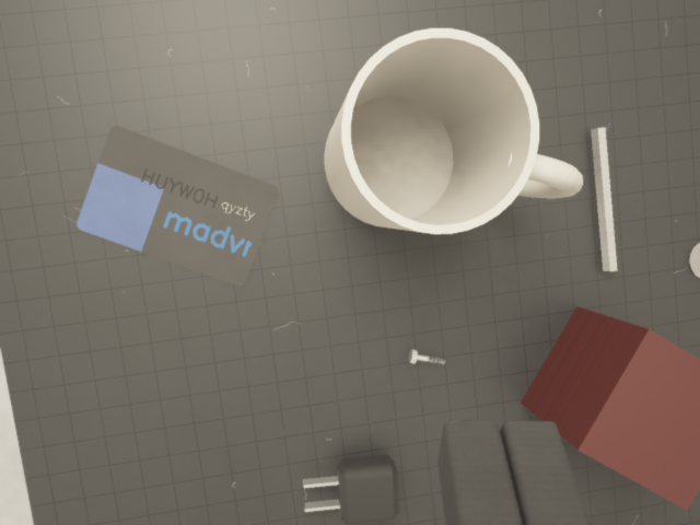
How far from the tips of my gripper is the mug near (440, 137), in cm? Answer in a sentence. Measured from the fingertips, the mug near (440, 137) is 19.7 centimetres away.
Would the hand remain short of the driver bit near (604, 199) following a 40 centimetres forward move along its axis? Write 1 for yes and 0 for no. 0
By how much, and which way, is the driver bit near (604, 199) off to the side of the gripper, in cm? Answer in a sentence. Seen from the wrist camera, the driver bit near (604, 199) is offset from the fingertips by 10.1 centimetres right.
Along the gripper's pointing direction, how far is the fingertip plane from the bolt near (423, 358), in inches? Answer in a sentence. The approach depth from the fingertips to the bolt near (423, 358) is about 5.3 inches.
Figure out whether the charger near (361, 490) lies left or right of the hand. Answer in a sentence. Horizontally, the charger near (361, 490) is offset from the gripper to the left.
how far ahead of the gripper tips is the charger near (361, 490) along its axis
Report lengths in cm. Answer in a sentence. The charger near (361, 490) lies ahead of the gripper tips, along the gripper axis, by 8.6 centimetres.
